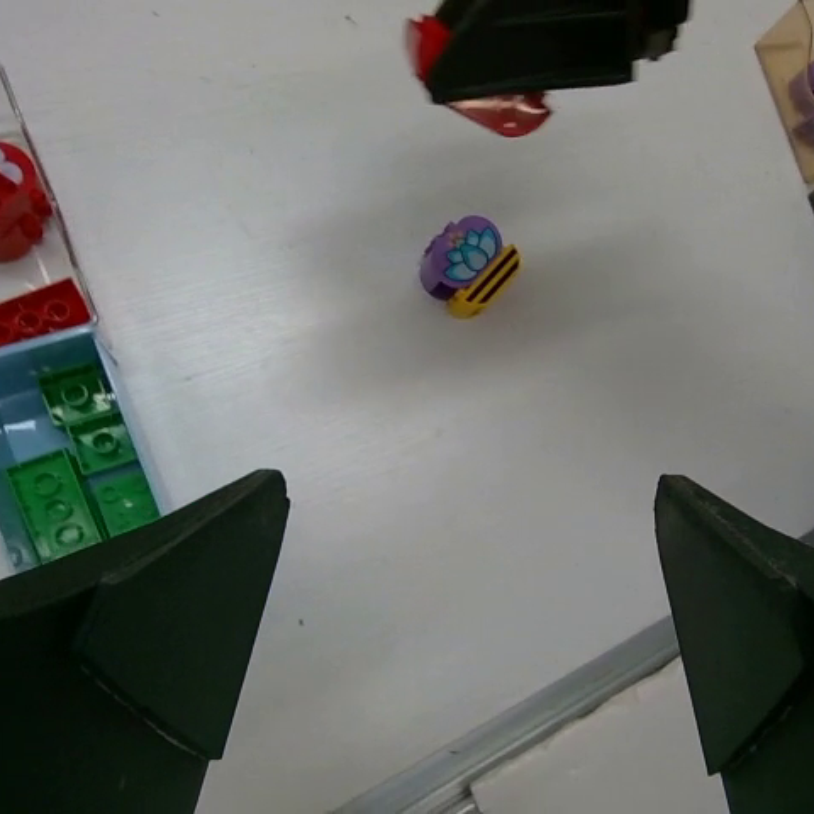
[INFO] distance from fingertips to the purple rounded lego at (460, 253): 14 inches
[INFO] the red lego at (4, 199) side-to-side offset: Left by 11 inches
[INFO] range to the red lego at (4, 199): 15 inches
